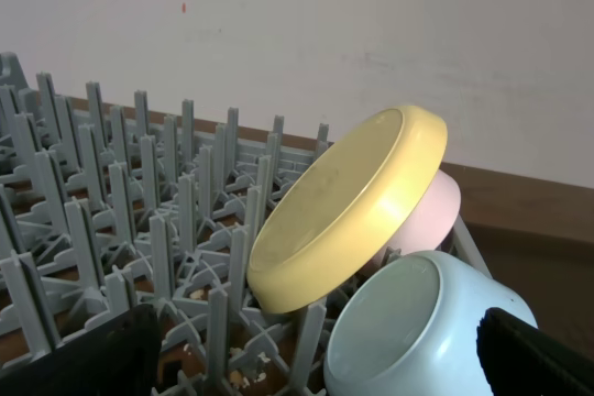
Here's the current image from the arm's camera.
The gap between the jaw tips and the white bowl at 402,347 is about 3 inches.
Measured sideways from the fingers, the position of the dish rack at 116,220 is 7 inches left.
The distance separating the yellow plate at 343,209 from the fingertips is 4 inches.
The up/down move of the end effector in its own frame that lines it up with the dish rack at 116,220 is 3 inches down.
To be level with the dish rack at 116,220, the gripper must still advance 7 inches.
